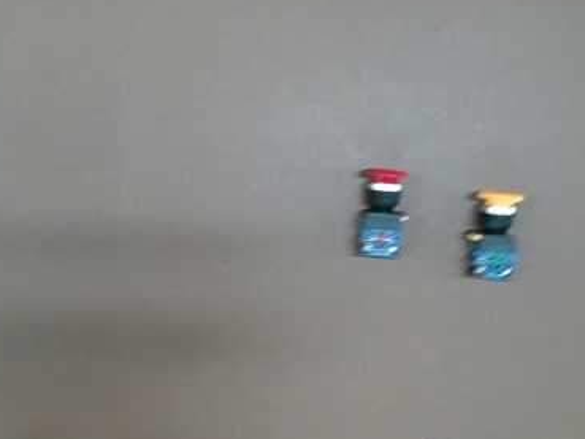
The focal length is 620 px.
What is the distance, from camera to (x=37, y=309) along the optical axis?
1.825ft

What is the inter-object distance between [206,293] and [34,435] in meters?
0.21

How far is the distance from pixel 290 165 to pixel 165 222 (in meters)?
0.12

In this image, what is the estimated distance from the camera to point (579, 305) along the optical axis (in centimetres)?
57.2

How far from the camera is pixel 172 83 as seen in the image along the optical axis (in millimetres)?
544

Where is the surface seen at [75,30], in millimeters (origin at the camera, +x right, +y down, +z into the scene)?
(-191, -165, 538)

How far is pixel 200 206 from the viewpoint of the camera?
554 millimetres

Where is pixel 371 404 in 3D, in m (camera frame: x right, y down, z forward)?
(0.074, 0.175, 0.574)

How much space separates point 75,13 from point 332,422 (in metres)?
0.44

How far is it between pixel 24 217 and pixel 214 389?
23.4cm

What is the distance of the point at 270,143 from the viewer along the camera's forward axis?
55.1 centimetres

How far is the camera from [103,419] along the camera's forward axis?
0.57 metres

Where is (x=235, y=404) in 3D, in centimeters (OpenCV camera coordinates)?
(-5.4, 17.4, 57.0)

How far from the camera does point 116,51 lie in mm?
541

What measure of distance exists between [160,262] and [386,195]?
0.21 m

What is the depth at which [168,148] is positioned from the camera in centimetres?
54.9

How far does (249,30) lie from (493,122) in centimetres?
23.3

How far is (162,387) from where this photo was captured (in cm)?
56.6
